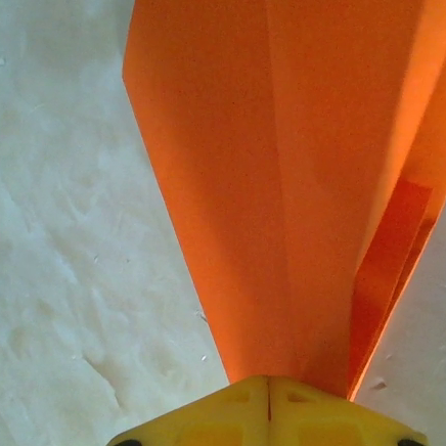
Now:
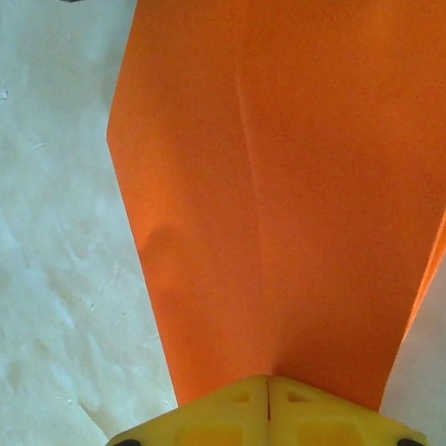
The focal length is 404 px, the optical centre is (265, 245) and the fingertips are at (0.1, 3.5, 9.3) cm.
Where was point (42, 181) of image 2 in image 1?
[42, 141]
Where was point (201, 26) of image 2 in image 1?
out of view
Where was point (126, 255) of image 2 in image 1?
[130, 201]
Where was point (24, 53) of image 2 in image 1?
[22, 18]
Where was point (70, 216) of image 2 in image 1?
[71, 172]
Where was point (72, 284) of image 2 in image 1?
[74, 240]
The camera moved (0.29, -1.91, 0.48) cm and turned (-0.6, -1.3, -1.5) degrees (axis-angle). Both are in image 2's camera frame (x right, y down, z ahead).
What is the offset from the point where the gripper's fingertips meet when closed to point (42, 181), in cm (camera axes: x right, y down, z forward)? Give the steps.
Match in image 1: (42, 141)
Lens distortion: small
With the camera's turn undone = (42, 141) rotated by (0.6, 1.3, 1.5) degrees = (56, 132)
Parallax in y = 132 - 181 = -49 px
Pixels from centre = 132 - 245 = -113 px
Depth = (focal length × move down - pixels from centre × move ahead) / parallax = (404 × (-1.91) - (-113) × 0.48) / (-49) = (-771.64 - (-54.24)) / (-49) = -717.4 / (-49) = 14.6 cm
Right of the camera = (x - centre x) × depth / focal length = (42 - 265) × 14.6 / 404 = -8.1 cm
Down from the camera = (y - centre y) × depth / focal length = (181 - 245) × 14.6 / 404 = -2.3 cm
Offset = (right, down, depth) - fingertips = (-8.1, -2.3, 14.6) - (0.1, 3.5, 9.3) = (-8.2, -5.8, 5.3) cm
Between the fingers? no
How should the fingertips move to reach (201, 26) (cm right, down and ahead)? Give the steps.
Match in image 1: out of view, so can't triangulate
Depth by eye ≈ 9.3 cm
Right of the camera = (x - centre x) × depth / focal length = (201 - 265) × 9.3 / 404 = -1.5 cm
Down from the camera = (y - centre y) × depth / focal length = (26 - 245) × 9.3 / 404 = -5.0 cm
Offset = (right, down, depth) - fingertips = (-1.5, -5.0, 9.3) - (0.1, 3.5, 9.3) = (-1.6, -8.5, 0.0) cm
Between the fingers? no
